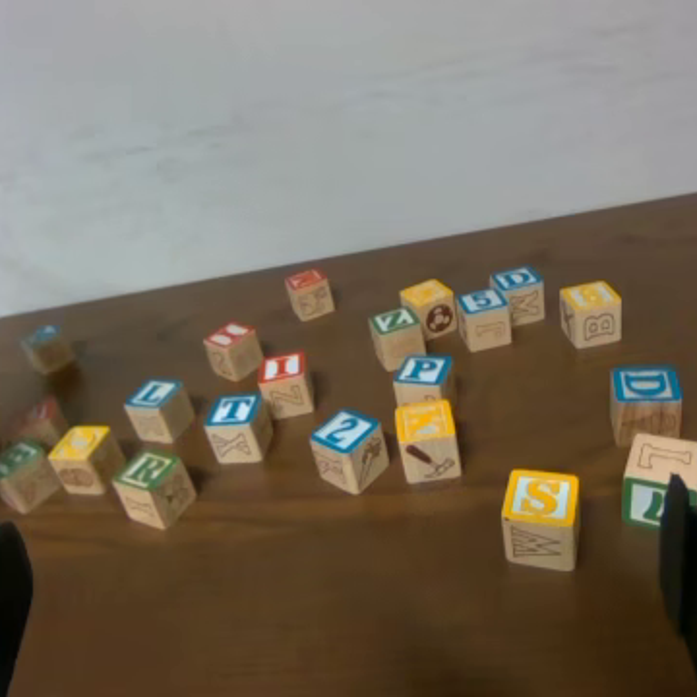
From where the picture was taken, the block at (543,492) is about eleven inches away.
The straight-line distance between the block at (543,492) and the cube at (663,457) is two inches.
